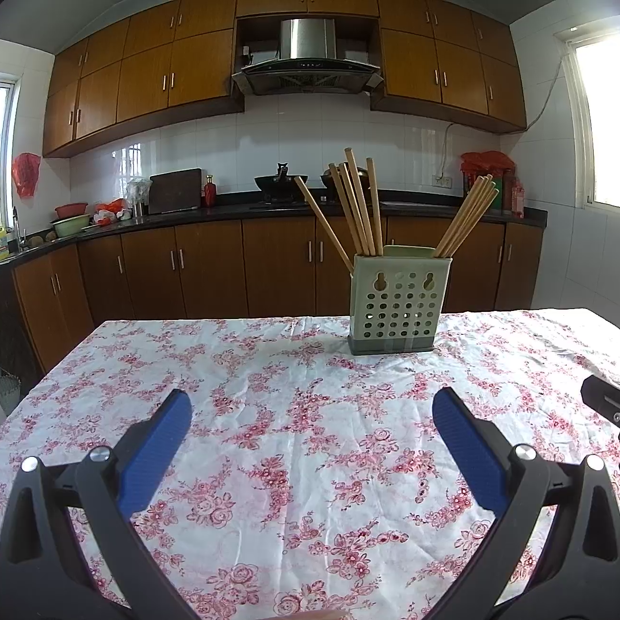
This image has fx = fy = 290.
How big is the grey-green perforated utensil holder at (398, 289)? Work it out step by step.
True size ≈ 15.4 cm
Opposite edges: (397, 351), (402, 245)
Apparent size = √((402 − 397)² + (351 − 245)²) = 106 px
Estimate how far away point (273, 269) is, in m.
1.534
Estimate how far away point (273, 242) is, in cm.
147.7
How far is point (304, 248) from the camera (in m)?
1.496
